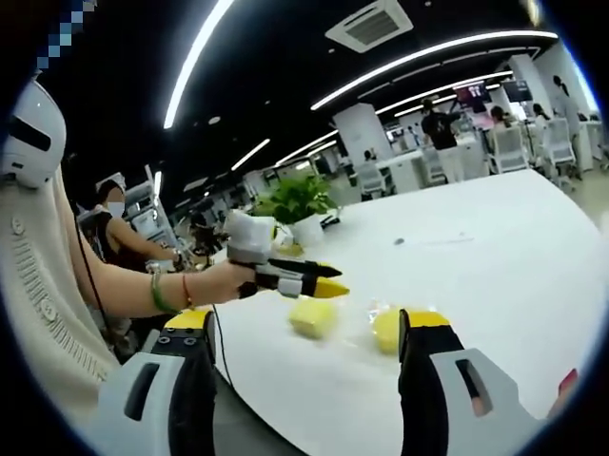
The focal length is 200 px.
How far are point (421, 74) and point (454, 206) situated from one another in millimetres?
5751

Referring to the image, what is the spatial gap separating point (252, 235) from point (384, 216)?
75.0 cm

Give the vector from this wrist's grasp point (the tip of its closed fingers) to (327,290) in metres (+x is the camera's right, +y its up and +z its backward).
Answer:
(0.020, -0.039, -0.150)

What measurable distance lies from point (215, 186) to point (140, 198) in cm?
321.5

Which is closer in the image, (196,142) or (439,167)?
(439,167)

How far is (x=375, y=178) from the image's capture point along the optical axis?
3.316m

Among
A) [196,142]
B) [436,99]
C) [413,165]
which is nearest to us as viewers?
[413,165]

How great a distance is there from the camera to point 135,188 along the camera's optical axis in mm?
1655

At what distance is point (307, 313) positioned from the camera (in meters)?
0.398

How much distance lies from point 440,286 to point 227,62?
308.3 centimetres

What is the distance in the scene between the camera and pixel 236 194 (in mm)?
5205

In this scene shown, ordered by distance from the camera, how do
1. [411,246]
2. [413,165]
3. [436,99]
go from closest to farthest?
[411,246] → [413,165] → [436,99]

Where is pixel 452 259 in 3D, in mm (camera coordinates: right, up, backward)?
(354, -86, -388)

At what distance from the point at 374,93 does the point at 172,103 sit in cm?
531.7

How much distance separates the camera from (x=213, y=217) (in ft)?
17.007

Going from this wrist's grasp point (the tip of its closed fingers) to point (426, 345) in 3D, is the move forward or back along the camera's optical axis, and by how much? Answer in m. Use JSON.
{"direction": "back", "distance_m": 0.064}

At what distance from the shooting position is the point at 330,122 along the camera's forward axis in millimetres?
5040

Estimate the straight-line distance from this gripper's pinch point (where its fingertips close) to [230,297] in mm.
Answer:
201

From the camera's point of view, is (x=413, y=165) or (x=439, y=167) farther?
(x=413, y=165)

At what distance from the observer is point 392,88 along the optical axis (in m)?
4.539

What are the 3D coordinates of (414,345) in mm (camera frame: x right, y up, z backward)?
(47, -53, -67)

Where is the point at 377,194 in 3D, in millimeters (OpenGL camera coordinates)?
(1296, 553, -3476)

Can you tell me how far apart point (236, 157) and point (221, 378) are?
551.0 cm

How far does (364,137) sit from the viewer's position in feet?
16.339

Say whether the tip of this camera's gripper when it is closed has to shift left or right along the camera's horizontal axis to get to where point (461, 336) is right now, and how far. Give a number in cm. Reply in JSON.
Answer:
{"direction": "right", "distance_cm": 23.2}

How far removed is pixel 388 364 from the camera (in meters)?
0.239

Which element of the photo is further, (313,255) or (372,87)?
(372,87)
